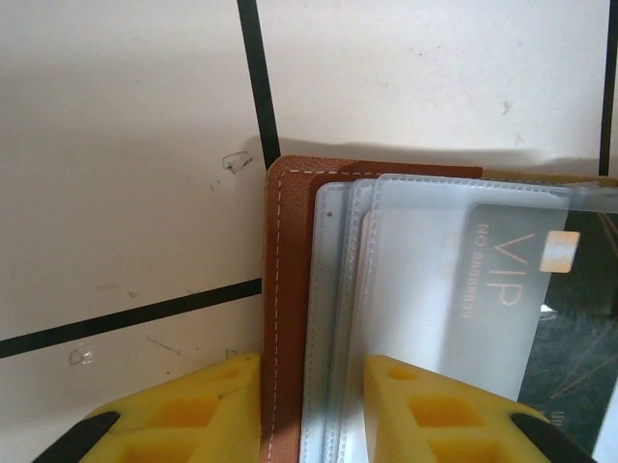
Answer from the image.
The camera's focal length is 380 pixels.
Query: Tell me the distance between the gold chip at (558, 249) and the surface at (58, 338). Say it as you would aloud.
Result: twelve centimetres
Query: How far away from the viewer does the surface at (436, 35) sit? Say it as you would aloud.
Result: nine centimetres
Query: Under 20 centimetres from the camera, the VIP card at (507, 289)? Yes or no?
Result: yes
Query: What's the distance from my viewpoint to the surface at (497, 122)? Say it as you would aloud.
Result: ten centimetres
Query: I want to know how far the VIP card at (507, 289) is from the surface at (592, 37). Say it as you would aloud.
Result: seven centimetres
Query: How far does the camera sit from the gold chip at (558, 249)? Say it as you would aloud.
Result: ten centimetres
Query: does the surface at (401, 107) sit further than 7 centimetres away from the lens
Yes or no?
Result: yes
